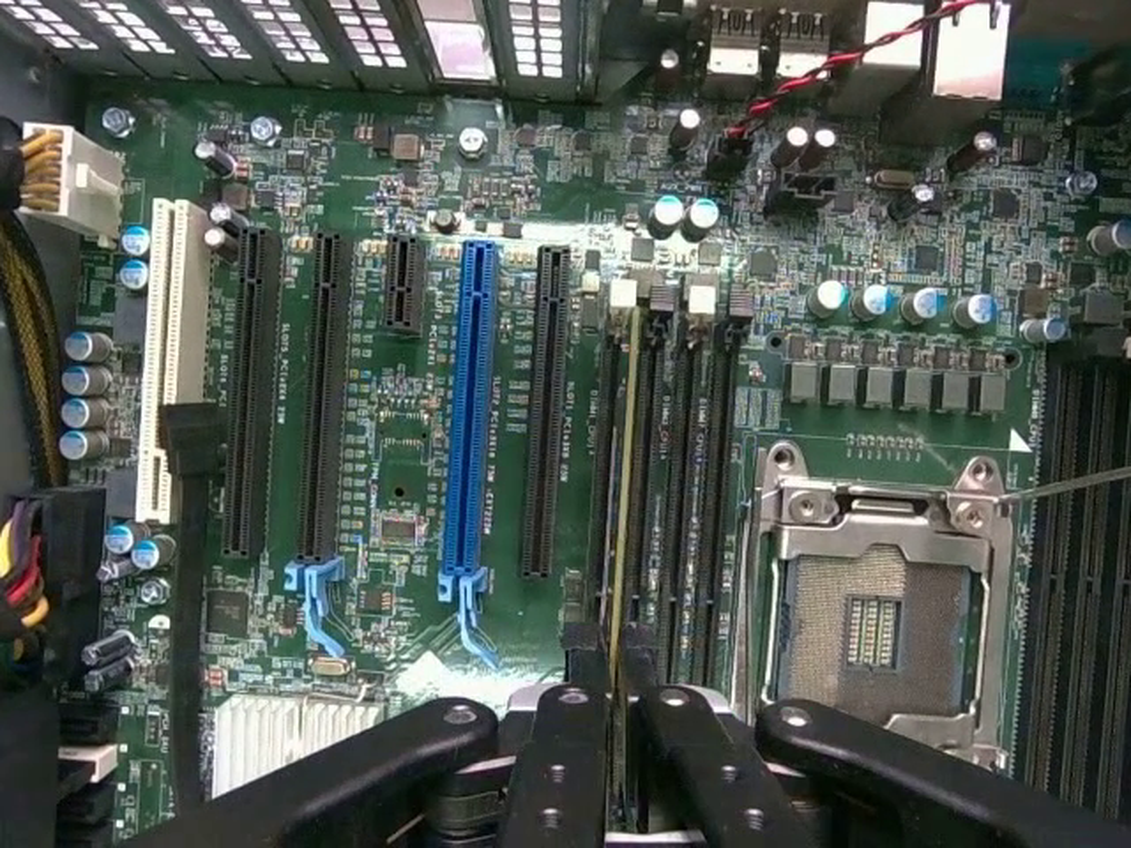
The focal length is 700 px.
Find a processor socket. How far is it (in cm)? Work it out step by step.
Location: (880, 587)
Opposite edges: (752, 593), (1005, 612)
Size in the image = √((1005 - 752)² + (612 - 593)²) = 254 px
Real size ≈ 7.2 cm
Depth = focal length × real size / size in the image = 700 × 7.2 / 254 = 19.8 cm
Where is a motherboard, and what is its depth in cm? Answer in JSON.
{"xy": [539, 378], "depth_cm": 19.1}
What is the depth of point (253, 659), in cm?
19.9
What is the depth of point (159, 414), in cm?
17.3
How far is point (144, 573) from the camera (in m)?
0.198
